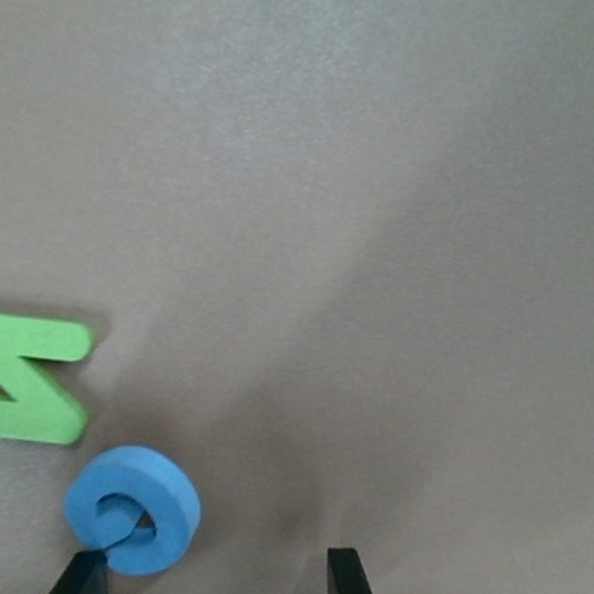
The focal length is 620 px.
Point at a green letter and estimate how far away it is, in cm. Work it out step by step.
Location: (37, 409)
Edges: (13, 439), (26, 316)
Span in the image = sqrt((26 - 13)^2 + (439 - 316)^2) = 124 px
Physical span ≈ 3.0 cm
Depth = focal length * physical span / span in the image = 620 * 3.0 / 124 = 15.0 cm
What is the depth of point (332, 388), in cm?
15.8
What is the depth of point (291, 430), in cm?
15.9
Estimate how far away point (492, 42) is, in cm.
15.0
